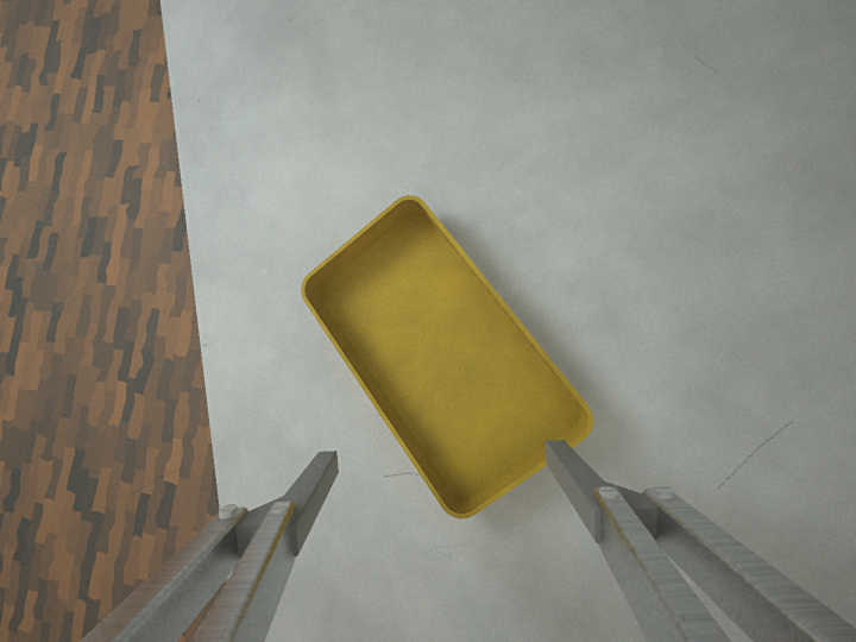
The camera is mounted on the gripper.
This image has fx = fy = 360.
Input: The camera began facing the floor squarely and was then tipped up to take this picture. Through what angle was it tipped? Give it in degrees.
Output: 13°.
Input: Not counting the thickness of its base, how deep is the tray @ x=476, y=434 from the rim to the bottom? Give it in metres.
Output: 0.017 m.
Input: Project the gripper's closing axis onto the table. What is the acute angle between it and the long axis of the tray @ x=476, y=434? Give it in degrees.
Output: 56°.
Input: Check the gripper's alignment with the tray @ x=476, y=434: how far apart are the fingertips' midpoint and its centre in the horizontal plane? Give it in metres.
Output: 0.043 m.
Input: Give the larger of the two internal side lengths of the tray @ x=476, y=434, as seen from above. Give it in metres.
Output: 0.134 m.
